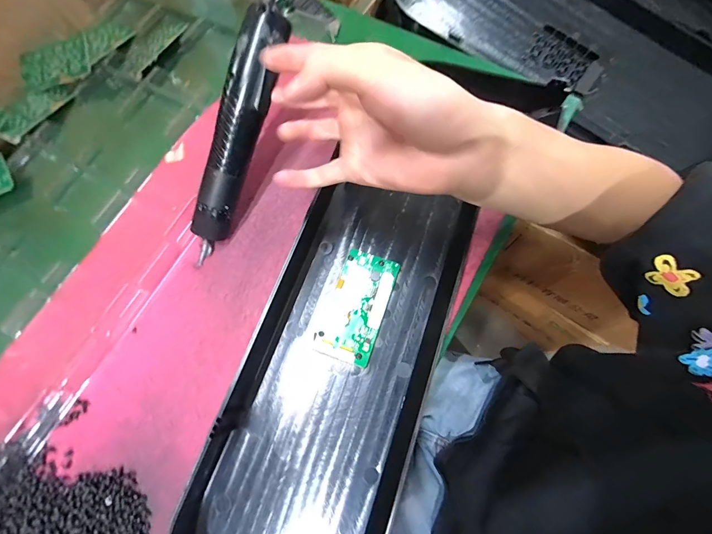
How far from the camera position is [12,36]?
0.691 m

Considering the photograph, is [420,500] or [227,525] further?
[420,500]

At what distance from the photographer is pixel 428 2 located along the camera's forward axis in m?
0.438

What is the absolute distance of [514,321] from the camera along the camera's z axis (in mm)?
994

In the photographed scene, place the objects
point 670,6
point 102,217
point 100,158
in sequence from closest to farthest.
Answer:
point 102,217 → point 100,158 → point 670,6

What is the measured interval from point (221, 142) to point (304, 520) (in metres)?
0.307

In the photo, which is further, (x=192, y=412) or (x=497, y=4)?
(x=497, y=4)

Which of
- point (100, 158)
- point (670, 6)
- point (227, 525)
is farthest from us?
point (670, 6)

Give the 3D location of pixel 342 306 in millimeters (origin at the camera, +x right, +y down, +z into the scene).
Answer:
(-12, 34, 291)

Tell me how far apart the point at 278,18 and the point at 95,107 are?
0.272m

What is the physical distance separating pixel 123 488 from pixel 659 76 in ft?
2.272

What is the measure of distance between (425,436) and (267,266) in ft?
1.003

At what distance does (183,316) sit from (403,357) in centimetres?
20.3

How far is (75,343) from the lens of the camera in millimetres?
297

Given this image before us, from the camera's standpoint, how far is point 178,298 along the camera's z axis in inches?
12.18

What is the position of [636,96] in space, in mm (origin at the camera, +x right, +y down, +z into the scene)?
(343, -209, 413)

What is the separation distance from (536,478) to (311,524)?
0.220m

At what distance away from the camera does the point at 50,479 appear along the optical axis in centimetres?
26.3

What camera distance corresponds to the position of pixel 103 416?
279 millimetres

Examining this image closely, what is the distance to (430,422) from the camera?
0.442 meters

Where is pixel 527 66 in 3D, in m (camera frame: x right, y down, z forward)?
(0.218, -0.257, 0.427)

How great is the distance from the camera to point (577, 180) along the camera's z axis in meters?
0.221

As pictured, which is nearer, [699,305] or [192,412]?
[699,305]
